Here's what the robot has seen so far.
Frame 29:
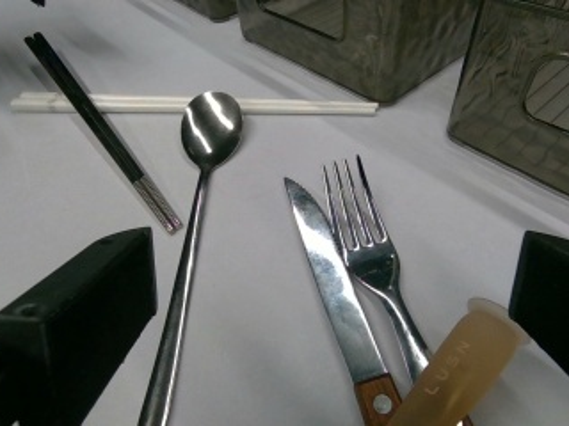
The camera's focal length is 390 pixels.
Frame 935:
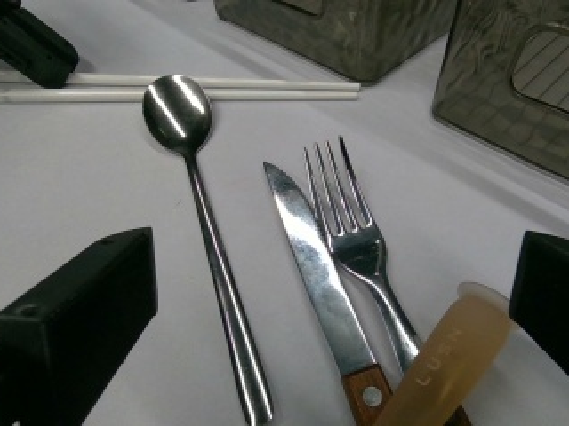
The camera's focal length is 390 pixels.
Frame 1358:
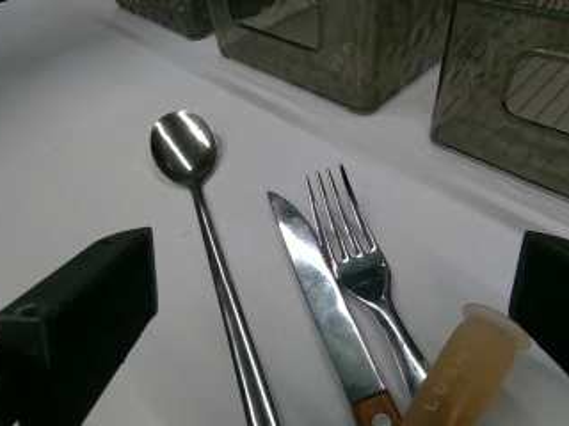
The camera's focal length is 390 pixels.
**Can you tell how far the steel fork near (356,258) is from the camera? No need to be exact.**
164 mm

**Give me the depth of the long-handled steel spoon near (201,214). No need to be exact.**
192 mm

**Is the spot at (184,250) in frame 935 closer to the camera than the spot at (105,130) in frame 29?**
Yes

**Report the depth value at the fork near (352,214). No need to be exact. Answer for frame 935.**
169 mm

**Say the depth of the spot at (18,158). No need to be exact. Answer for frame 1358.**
247 mm

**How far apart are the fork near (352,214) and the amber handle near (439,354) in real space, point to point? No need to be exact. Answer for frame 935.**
74 mm

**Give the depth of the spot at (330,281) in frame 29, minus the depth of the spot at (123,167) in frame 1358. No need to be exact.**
-68 mm

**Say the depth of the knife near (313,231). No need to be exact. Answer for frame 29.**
177 mm

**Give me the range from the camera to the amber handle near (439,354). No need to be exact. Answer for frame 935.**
109 mm

